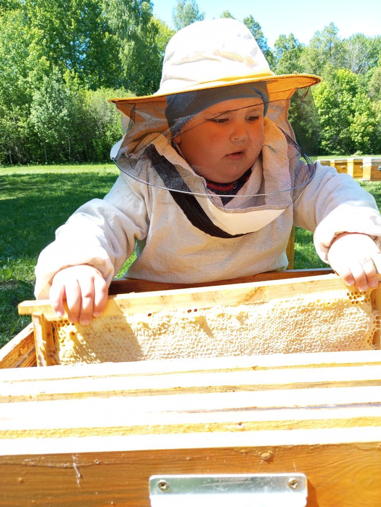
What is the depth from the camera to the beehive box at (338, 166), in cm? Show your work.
Edges: (330, 165), (347, 165)
Actual size across the line of sight ≈ 33.4 cm
Apparent size = 347 - 330 = 17 px
Focal length ≈ 470 px
Depth = focal length × actual size / apparent size = 470 × 33.4 / 17 = 923.4 cm
